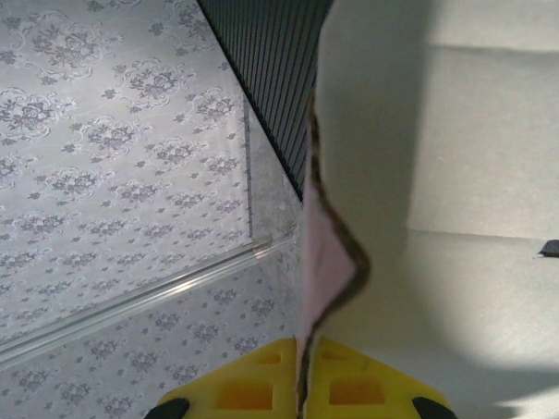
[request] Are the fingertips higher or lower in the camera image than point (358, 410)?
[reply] higher
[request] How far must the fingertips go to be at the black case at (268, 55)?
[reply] 129 millimetres
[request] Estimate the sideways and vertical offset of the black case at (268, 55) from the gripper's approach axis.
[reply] left 13 millimetres; up 71 millimetres
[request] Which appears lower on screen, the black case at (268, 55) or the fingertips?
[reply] the fingertips
